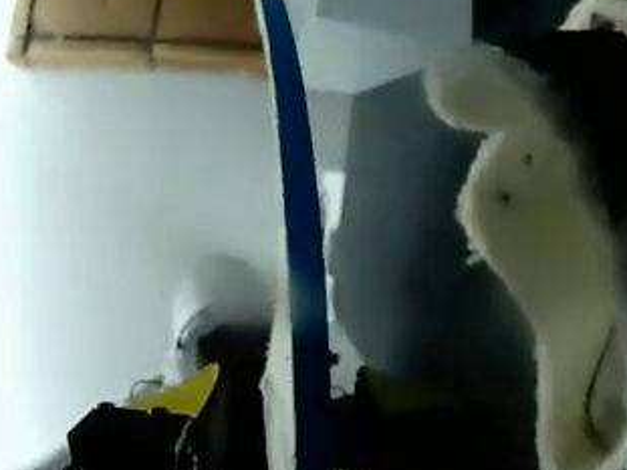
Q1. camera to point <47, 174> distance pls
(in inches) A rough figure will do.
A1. around 53in

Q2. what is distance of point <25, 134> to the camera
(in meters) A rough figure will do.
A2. around 1.31m

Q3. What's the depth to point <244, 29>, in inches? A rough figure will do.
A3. around 51in

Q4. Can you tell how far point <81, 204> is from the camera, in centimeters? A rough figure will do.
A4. around 140cm

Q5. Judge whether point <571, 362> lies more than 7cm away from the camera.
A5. yes

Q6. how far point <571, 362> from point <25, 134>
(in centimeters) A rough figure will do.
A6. around 172cm

